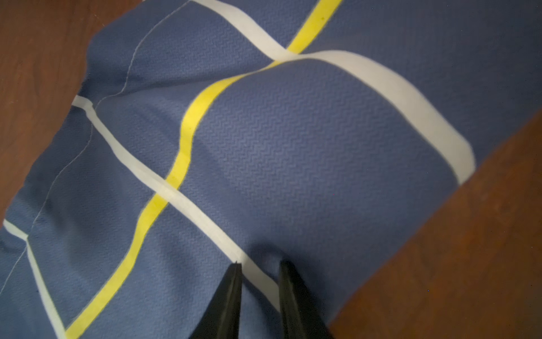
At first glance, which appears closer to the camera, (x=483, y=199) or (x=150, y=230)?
(x=483, y=199)

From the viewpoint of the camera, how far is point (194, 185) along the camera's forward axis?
0.348ft

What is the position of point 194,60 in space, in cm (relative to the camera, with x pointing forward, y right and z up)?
(10.9, -4.0, 5.8)

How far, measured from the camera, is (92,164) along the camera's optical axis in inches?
5.17

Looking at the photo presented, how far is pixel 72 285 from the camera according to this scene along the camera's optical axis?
0.125 metres

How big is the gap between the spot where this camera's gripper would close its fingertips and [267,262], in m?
0.007

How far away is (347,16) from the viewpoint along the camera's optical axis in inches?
3.48

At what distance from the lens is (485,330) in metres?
0.077

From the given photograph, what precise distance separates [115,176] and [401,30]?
6.72 inches

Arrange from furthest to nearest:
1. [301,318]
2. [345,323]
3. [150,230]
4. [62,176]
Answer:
[62,176]
[150,230]
[345,323]
[301,318]

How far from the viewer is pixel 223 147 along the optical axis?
0.089m

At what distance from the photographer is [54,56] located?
144 mm

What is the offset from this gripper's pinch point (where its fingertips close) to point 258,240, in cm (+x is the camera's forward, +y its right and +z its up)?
(0.0, -0.4, 1.7)

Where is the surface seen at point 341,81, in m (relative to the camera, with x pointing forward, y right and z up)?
(0.079, 0.032, 0.034)

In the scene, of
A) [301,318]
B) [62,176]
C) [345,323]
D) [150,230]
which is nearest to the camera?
[301,318]

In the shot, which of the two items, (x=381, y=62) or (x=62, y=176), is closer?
(x=381, y=62)

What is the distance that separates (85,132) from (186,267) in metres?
0.117

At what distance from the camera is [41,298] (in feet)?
0.426

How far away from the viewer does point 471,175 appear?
3.13 inches

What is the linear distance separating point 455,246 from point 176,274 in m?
0.135

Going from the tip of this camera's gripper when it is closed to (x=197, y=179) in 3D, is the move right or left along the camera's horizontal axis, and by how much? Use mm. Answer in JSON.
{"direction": "left", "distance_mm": 38}

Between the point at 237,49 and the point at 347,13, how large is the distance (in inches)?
2.19

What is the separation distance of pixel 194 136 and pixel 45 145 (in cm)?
13.8

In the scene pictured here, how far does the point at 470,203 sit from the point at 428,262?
29 millimetres

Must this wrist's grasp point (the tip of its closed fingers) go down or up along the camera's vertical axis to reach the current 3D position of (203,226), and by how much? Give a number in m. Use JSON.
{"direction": "up", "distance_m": 0.021}

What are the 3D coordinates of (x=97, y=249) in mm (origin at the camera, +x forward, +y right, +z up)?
(122, -108, -49)

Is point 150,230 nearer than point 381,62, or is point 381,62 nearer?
point 381,62
